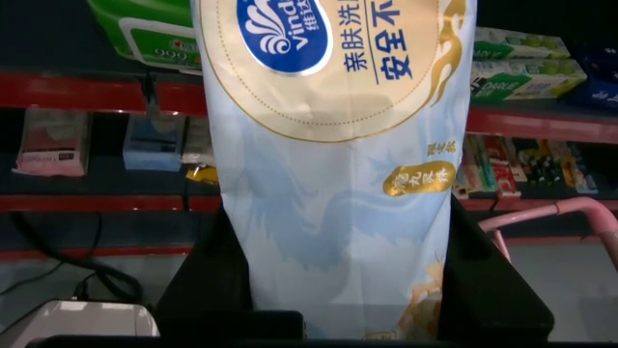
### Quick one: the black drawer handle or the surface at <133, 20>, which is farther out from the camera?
Not visible

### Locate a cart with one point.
<587, 206>

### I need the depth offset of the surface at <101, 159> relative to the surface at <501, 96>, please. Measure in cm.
26.0 cm

